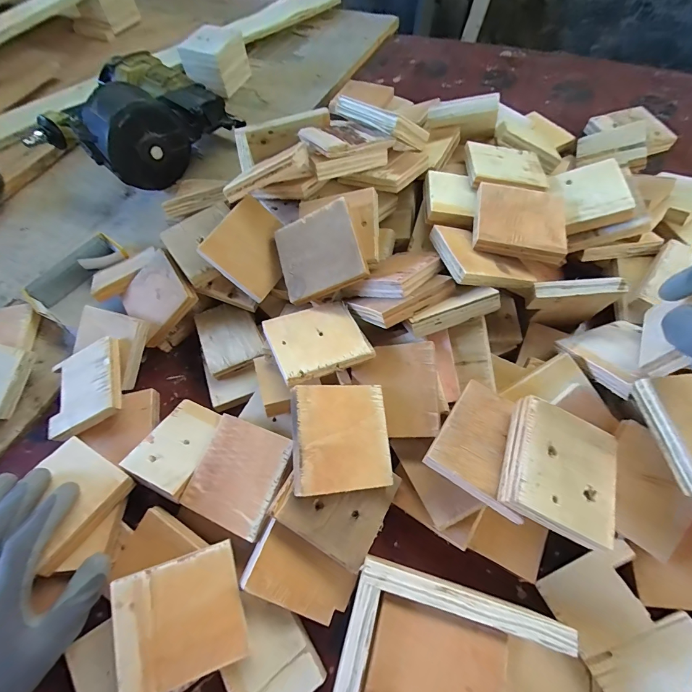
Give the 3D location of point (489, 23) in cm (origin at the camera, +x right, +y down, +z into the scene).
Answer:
(63.4, -142.8, 161.4)

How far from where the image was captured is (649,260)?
42.2 cm

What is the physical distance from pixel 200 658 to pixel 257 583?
62 mm

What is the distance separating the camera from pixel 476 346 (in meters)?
0.368

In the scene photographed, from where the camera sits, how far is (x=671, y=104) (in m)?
0.607

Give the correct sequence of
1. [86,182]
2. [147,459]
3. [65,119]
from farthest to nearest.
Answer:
[86,182] → [65,119] → [147,459]

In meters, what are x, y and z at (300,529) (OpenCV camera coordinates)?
(-0.037, 0.150, 0.293)

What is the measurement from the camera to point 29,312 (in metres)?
0.471

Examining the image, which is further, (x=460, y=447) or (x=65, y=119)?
(x=65, y=119)

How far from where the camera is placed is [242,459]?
339 mm

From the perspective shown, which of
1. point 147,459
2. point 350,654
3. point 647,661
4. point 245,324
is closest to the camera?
point 350,654

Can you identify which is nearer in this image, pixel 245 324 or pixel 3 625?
pixel 3 625

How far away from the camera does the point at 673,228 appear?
44.7 centimetres

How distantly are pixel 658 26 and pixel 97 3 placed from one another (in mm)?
1914

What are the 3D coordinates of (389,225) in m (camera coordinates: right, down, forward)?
(0.055, -0.155, 0.463)

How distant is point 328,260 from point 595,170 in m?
0.328

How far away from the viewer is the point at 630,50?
4.884 feet

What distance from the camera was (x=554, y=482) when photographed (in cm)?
27.4

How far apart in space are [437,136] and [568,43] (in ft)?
5.560

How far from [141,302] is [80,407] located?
14.0cm

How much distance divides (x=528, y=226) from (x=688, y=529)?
29.9cm

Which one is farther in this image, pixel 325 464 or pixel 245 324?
pixel 245 324

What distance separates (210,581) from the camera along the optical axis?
290 mm
